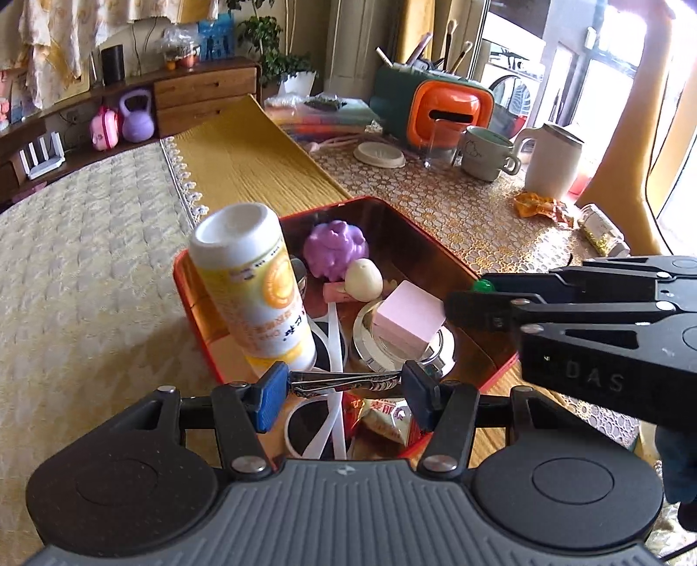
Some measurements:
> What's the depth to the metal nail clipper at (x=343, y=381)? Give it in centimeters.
about 14.7 cm
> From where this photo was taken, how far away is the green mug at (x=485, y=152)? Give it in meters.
about 0.454 m
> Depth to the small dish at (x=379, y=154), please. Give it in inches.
about 19.2 in
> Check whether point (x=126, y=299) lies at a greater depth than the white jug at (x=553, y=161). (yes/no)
no
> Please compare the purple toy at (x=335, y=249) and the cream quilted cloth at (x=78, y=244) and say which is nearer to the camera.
the purple toy
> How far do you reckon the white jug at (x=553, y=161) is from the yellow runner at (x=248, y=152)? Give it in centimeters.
about 49.1 cm
